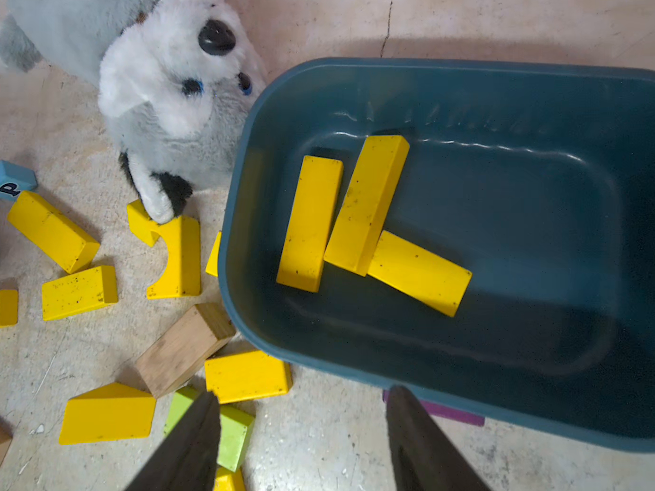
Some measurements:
| the bare-wood block @ (203, 331) ahead of fingertips along the gripper's pointing direction | 10.4 centimeters |
| Gripper-view vertical move to the long yellow block @ (383, 155) | up |
| jaw alignment to the light blue cube @ (7, 179) | 26.4 centimeters left, then 0.3 centimeters up |
| the dark blue bin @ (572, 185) distance from viewpoint | 20.6 centimeters |
| the long yellow block @ (383, 155) sideways correction | 5.5 centimeters right |
| TCP approach offset of the light blue cube @ (7, 179) | 21.0 centimeters |
| sideways and up-down gripper shift to the dark blue bin | 17.5 centimeters right, then 2.3 centimeters up |
